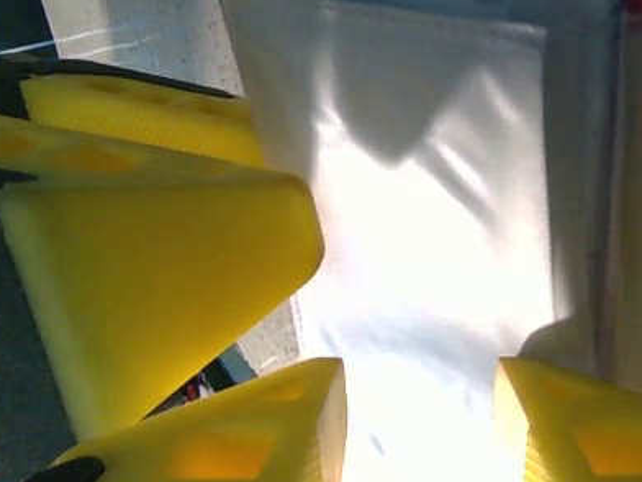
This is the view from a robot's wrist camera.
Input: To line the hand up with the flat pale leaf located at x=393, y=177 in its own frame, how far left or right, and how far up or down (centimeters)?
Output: 0.4 centimeters left, 2.7 centimeters up
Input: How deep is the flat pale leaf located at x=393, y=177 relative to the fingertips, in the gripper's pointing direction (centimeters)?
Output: 1.5 centimeters
